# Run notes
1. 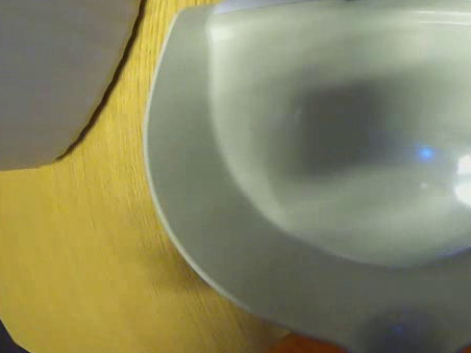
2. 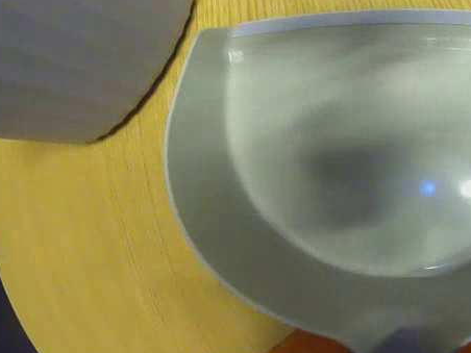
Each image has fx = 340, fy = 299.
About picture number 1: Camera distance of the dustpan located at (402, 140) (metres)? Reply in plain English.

Somewhere near 0.129 m.

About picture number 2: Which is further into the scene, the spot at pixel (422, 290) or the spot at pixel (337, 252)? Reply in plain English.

I'd go with the spot at pixel (337, 252).

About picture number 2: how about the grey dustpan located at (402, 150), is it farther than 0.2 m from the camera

No.

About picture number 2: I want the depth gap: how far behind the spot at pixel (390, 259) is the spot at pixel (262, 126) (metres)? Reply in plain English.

0.032 m, approximately.

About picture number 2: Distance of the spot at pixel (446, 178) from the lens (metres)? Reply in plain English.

Depth: 0.128 m.

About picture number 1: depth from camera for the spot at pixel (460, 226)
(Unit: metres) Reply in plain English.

Estimated at 0.116 m.

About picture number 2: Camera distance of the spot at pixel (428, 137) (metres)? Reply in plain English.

0.133 m or so.

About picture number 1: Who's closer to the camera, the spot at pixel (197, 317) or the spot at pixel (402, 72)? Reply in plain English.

The spot at pixel (402, 72) is closest.

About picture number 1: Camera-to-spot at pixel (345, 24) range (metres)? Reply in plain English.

Roughly 0.135 m from the viewpoint.

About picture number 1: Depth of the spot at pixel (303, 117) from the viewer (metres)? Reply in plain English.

It's roughly 0.151 m from the lens.

